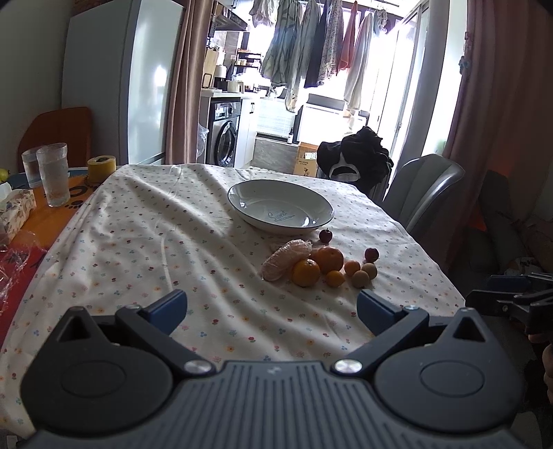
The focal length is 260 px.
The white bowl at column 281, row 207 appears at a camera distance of 534 mm.
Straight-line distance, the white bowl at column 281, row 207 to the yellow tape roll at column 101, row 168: 449 mm.
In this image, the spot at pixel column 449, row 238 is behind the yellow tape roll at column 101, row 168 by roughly 724 mm.
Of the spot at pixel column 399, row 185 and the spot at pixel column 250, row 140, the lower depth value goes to the spot at pixel column 399, row 185.
